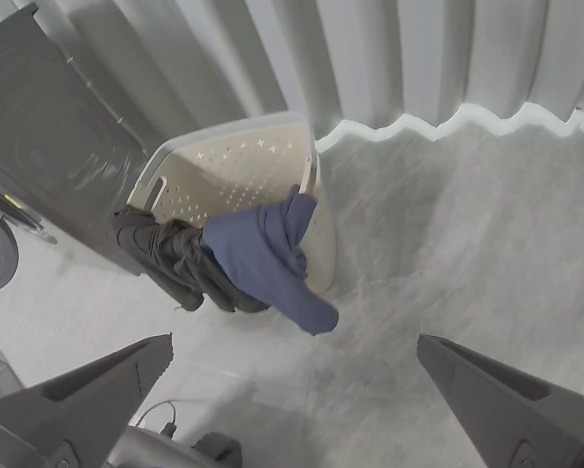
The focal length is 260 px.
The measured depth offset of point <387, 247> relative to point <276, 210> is 31.7 cm.
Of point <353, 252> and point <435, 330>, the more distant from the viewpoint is point <353, 252>.
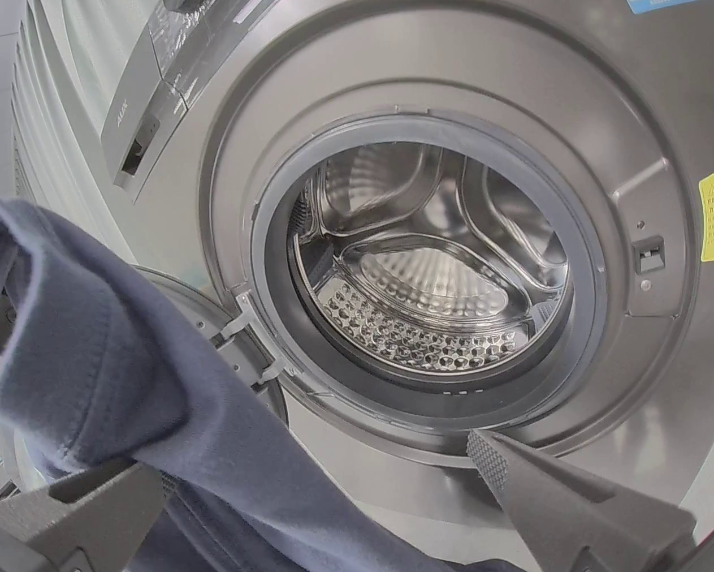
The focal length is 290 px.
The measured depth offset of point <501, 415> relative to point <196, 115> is 4.6 cm.
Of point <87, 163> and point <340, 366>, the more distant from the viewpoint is point <87, 163>.
